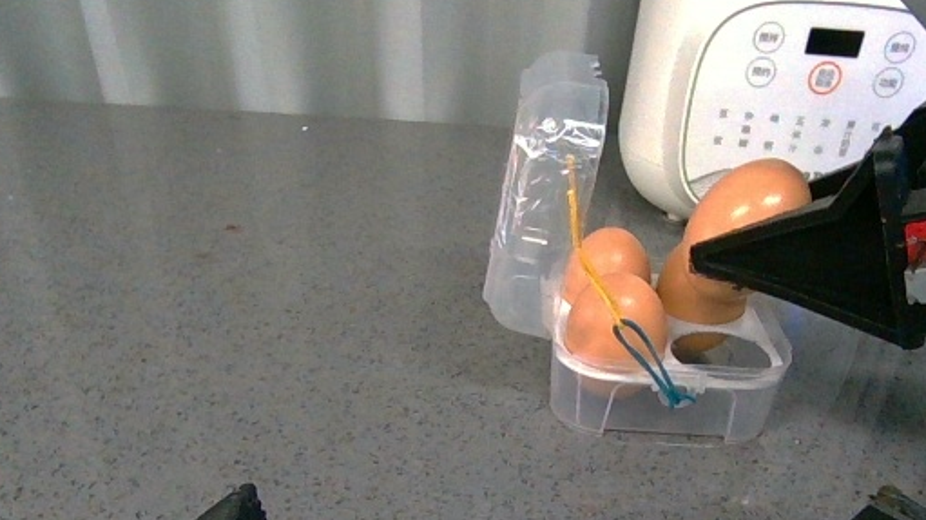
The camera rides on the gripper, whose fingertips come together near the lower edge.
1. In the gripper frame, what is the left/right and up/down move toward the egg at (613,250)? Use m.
Right: 0.046 m / down: 0.052 m.
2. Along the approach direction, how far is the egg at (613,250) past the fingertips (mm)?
233 mm.
